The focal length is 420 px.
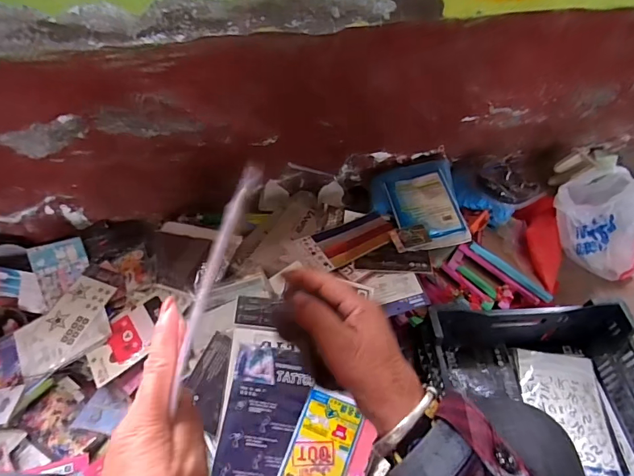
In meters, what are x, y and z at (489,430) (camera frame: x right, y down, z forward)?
(0.121, 0.134, 0.282)

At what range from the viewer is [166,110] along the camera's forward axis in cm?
83.2

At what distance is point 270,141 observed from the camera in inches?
37.36

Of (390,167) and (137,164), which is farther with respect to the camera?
(390,167)

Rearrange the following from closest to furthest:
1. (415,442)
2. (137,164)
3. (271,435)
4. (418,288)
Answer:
(415,442), (271,435), (418,288), (137,164)

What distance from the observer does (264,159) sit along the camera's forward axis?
0.975 meters

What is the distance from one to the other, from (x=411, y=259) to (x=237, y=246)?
367mm

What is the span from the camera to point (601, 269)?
1.049 m

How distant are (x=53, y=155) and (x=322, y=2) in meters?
0.584

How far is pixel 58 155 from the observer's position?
33.19 inches

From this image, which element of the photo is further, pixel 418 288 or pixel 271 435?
pixel 418 288

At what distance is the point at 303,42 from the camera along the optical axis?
80.8cm

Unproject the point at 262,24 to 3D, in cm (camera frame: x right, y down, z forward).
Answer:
(-9.5, -38.5, 75.9)

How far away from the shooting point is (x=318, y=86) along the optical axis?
0.891m

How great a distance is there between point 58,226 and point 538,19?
3.933 feet

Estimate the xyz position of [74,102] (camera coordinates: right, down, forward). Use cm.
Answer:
(-42.8, -24.1, 77.5)

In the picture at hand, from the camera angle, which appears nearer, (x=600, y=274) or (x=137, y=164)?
(x=137, y=164)

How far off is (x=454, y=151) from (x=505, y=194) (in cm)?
22.3

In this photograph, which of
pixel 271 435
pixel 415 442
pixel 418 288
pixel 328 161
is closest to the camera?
pixel 415 442

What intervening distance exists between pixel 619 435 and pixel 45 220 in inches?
49.27

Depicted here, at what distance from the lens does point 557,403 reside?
80.2 cm

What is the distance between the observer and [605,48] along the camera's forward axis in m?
1.059

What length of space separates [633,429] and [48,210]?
126.4 cm
